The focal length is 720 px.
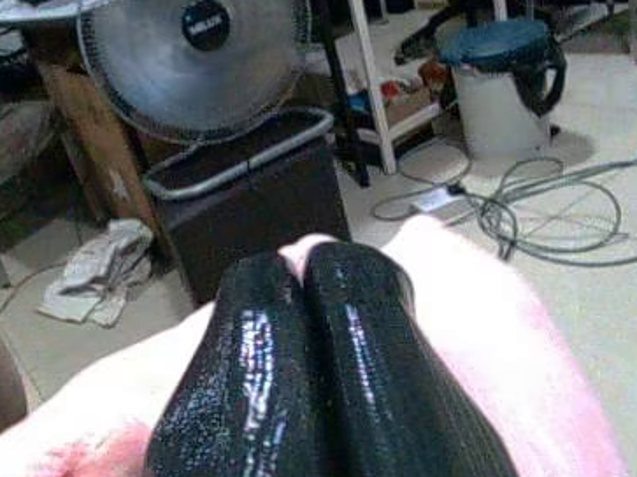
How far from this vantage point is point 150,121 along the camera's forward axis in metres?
1.358

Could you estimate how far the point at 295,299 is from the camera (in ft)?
0.271

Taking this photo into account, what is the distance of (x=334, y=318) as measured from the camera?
76 mm

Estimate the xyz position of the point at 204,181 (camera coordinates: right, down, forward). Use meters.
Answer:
(-0.222, -0.109, 1.365)

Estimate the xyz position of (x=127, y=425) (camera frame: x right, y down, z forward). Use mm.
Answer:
(-27, 26, 100)

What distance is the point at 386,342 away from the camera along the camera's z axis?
0.236 feet

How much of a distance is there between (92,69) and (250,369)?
133.0cm

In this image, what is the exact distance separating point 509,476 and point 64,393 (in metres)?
0.069

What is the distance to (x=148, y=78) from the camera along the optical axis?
1.308m

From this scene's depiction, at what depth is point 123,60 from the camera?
1.288 meters

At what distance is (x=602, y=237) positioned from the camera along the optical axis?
4.889 ft

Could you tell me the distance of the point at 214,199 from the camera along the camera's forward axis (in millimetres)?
1354

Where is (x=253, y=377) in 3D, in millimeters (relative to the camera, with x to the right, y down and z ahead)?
(-6, 13, 67)

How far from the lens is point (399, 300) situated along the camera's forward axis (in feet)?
0.264
